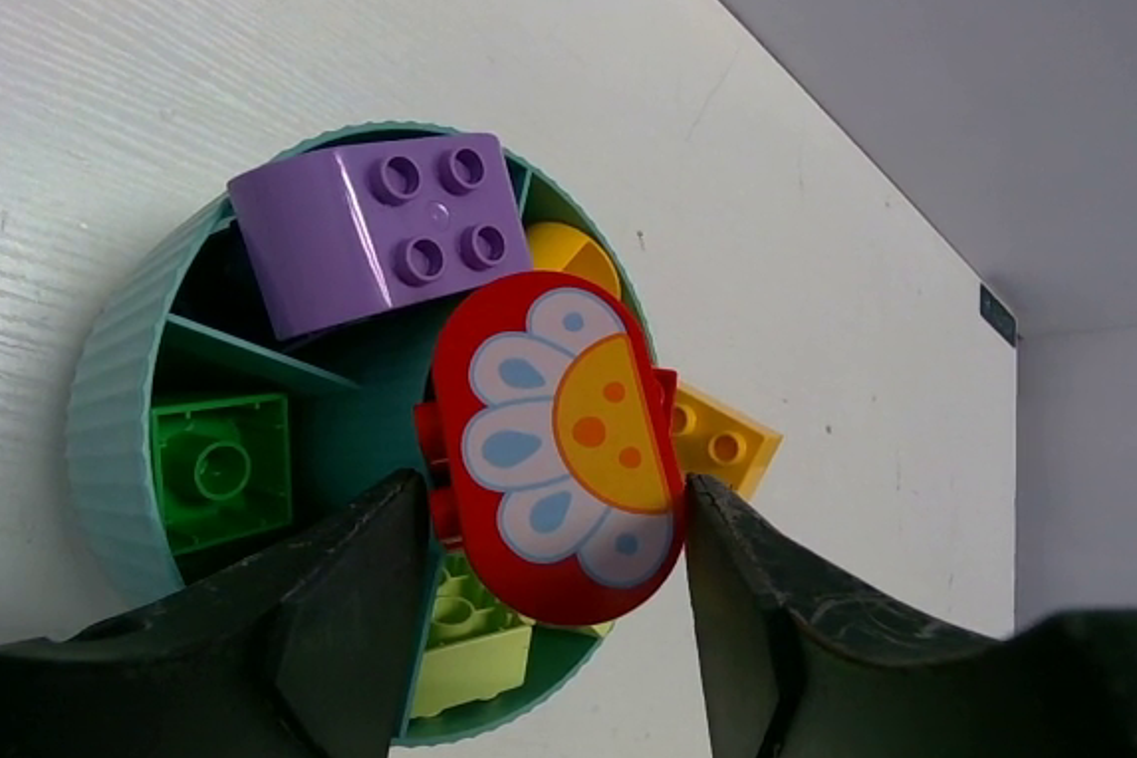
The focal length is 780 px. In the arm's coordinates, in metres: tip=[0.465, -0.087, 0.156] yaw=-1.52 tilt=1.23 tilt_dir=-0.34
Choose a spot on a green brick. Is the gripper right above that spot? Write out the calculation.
Green brick: at (221, 453)
Spot straight below the gripper: (554, 490)
Offset right in the image ≈ -0.036 m
Offset up in the image ≈ 0.009 m
Image right, in the arm's axes = (cos(yaw), sin(yaw)) = (cos(-1.52), sin(-1.52)) = (0.051, -0.999)
Image up, in the arm's axes = (-sin(yaw), cos(yaw)) = (0.999, 0.051)
Move = offset right × image right + offset up × image up = -0.036 × (0.051, -0.999) + 0.009 × (0.999, 0.051) = (0.007, 0.036) m
Target = tip + move = (0.465, -0.087) + (0.007, 0.036) = (0.472, -0.051) m
Length of the move = √(0.007² + 0.036²) = 0.037 m
Lined up (within 0.02 m)? 0.037 ≥ 0.02, so no
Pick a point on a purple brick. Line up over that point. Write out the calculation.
Purple brick: at (362, 231)
Spot straight below the gripper: (554, 490)
Offset right in the image ≈ -0.033 m
Offset up in the image ≈ 0.048 m
Image right, in the arm's axes = (cos(yaw), sin(yaw)) = (cos(-1.52), sin(-1.52)) = (0.051, -0.999)
Image up, in the arm's axes = (-sin(yaw), cos(yaw)) = (0.999, 0.051)
Move = offset right × image right + offset up × image up = -0.033 × (0.051, -0.999) + 0.048 × (0.999, 0.051) = (0.046, 0.035) m
Target = tip + move = (0.465, -0.087) + (0.046, 0.035) = (0.511, -0.052) m
Length of the move = √(0.046² + 0.035²) = 0.058 m
Already lined up (within 0.02 m)? 0.058 ≥ 0.02, so no
